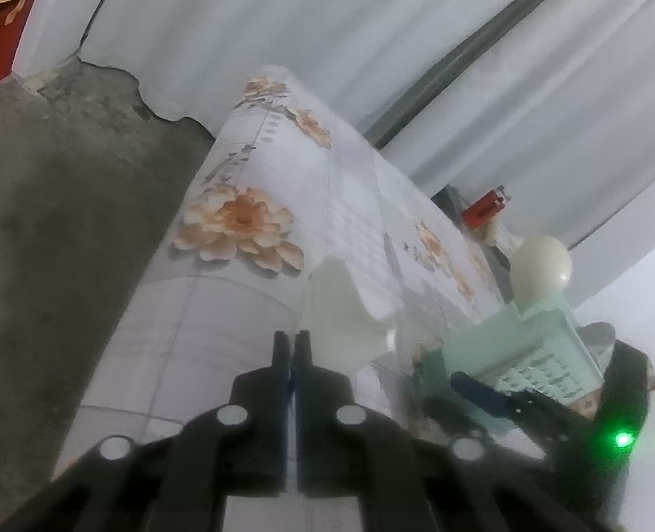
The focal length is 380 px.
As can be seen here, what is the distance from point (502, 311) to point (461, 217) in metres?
1.039

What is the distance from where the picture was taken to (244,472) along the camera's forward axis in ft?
0.217

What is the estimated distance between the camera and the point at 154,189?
887 millimetres

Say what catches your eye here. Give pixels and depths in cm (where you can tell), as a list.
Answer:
- mint-green perforated basket (521, 350): 27.0 cm
- cream spoon (540, 262): 27.5 cm
- floral tablecloth (242, 223): 27.6 cm
- white rice paddle (339, 317)

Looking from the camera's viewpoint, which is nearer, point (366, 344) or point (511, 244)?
point (366, 344)

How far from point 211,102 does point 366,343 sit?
1153 millimetres

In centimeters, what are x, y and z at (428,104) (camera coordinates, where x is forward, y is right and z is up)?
(106.1, 32.2, 49.6)

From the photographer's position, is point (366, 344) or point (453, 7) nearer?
point (366, 344)

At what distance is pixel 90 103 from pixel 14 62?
284 millimetres

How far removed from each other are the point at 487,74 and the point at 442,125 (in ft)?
0.721

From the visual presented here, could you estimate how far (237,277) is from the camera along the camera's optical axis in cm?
23.7

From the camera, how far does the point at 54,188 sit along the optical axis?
65.4 cm

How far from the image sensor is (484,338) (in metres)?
0.305

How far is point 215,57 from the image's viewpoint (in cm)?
97.9

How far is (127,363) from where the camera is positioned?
180mm

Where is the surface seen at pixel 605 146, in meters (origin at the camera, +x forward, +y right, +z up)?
(1.253, 1.247, 0.502)

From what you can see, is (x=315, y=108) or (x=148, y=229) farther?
(x=148, y=229)

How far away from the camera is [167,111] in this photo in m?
1.075
